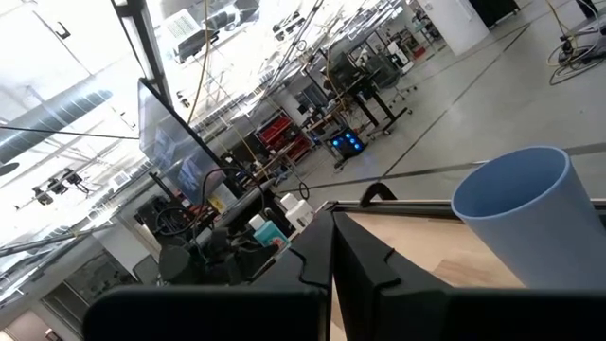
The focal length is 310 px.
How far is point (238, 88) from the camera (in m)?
4.828
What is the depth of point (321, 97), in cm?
520.8
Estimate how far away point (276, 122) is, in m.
5.145
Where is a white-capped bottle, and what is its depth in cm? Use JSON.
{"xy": [299, 214], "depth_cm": 58.2}
